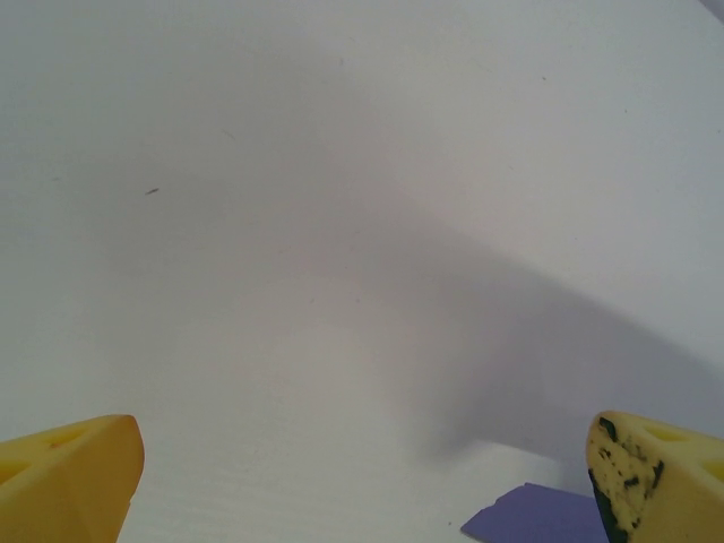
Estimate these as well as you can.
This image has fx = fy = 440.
Pixel (643, 285) — depth, in centimetres?
Answer:
~27.9 centimeters
Given pixel (703, 51) and pixel (158, 309), return the one farther from the camera.
Answer:
pixel (703, 51)
How far away from the viewer does pixel (55, 423) sit, in centimetres?
Answer:
~13.9 centimeters
As seen in the photo, which lies farther from the camera: pixel (597, 344) or pixel (156, 95)?
Answer:
pixel (597, 344)
What's the straight distance from pixel (158, 309) over to pixel (597, 344), in centimetres?
Answer:
~23.2 centimeters
